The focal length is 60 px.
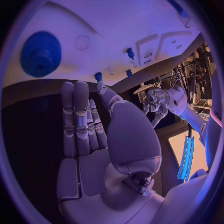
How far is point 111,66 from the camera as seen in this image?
0.159 m

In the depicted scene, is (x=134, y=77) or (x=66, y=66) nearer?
(x=66, y=66)

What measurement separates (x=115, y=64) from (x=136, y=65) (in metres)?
0.095

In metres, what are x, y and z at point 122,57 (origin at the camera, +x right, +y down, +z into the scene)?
(0.031, -0.109, 0.133)

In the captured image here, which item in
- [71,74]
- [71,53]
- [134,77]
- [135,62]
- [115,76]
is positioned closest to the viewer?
[71,53]

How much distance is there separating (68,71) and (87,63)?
0.140 feet

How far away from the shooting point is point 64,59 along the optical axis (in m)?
0.074

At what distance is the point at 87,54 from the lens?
9.0cm

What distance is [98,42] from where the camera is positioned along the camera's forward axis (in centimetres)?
7.6

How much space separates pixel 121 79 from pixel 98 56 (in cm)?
19.9

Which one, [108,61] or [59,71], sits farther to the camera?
[108,61]

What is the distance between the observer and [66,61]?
0.080 meters

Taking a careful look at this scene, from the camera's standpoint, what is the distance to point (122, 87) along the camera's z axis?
46.4 cm

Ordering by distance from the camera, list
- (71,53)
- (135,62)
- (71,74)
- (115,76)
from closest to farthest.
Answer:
(71,53)
(71,74)
(135,62)
(115,76)

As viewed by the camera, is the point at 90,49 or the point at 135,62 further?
the point at 135,62

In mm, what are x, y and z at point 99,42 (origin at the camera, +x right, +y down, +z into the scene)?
(-18, -89, 77)

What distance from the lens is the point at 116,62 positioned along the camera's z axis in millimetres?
148

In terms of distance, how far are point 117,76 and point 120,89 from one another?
0.943 ft

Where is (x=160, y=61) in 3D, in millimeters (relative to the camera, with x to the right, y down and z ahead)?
(207, -169, 178)

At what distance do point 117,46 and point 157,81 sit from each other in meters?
1.563

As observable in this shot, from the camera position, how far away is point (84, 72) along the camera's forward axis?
0.136m

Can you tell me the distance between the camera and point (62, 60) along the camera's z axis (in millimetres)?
73

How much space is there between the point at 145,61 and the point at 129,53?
0.318ft
